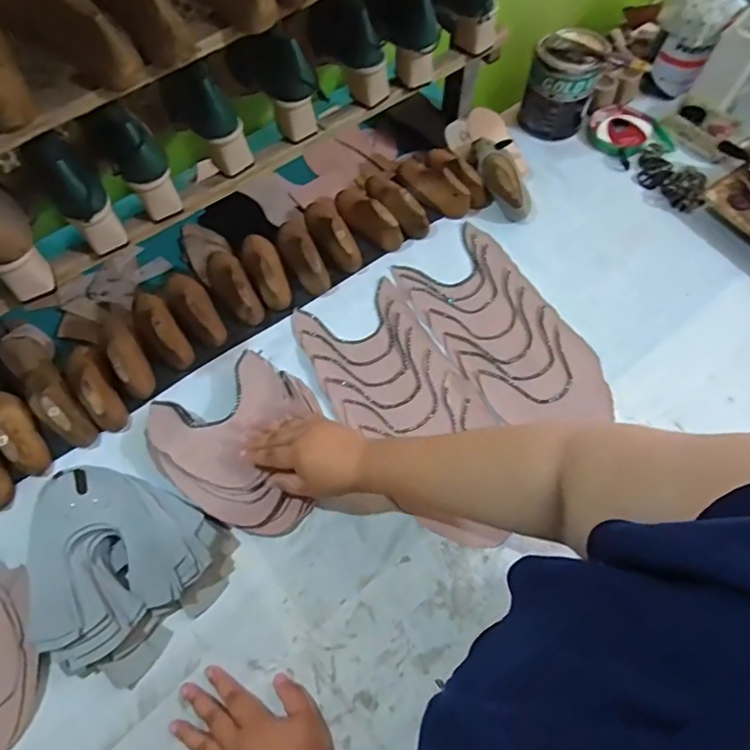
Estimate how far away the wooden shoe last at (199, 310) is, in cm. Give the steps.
Edges: (172, 273), (218, 347)
Real span ≈ 12.2 cm
Apparent span = sqrt((218 - 172)^2 + (347 - 273)^2) = 87 px
Focal length ≈ 530 px
Depth = focal length * real span / apparent span = 530 * 12.2 / 87 = 74.3 cm
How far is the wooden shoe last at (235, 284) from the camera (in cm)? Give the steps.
Edges: (213, 252), (252, 326)
Real span ≈ 12.1 cm
Apparent span = sqrt((252 - 213)^2 + (326 - 252)^2) = 84 px
Depth = focal length * real span / apparent span = 530 * 12.1 / 84 = 76.3 cm
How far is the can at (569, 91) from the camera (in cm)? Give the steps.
Edges: (578, 28), (546, 140)
Real span ≈ 18.7 cm
Apparent span = sqrt((578 - 546)^2 + (140 - 28)^2) = 116 px
Depth = focal length * real span / apparent span = 530 * 18.7 / 116 = 85.4 cm
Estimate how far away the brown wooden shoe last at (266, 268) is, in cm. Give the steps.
Edges: (248, 235), (287, 309)
Real span ≈ 12.1 cm
Apparent span = sqrt((287 - 248)^2 + (309 - 235)^2) = 84 px
Depth = focal length * real span / apparent span = 530 * 12.1 / 84 = 76.3 cm
